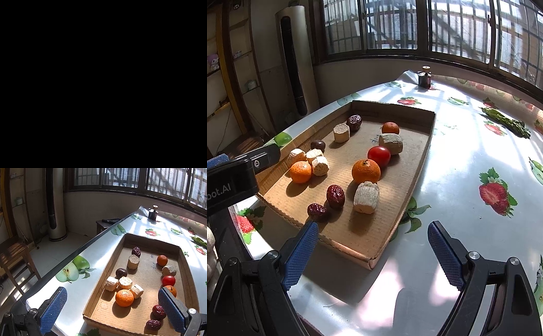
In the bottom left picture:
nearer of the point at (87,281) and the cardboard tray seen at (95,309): the cardboard tray seen at (95,309)
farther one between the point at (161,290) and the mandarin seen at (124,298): the mandarin seen at (124,298)
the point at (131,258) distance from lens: 259 mm
